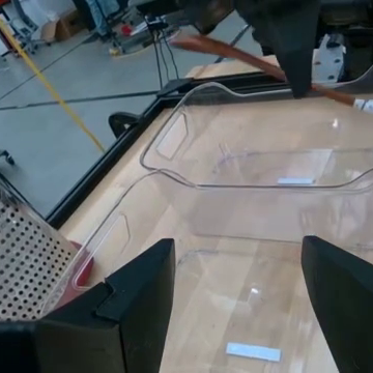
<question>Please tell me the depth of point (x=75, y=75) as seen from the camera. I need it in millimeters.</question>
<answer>~4384mm</answer>
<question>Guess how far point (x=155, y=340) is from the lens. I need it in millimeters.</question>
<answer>~83mm</answer>
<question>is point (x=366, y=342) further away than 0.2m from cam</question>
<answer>no</answer>
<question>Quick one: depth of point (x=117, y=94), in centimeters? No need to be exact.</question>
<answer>~334cm</answer>
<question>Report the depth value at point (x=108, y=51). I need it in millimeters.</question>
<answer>~4658mm</answer>
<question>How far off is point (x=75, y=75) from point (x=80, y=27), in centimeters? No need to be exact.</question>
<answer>~128cm</answer>
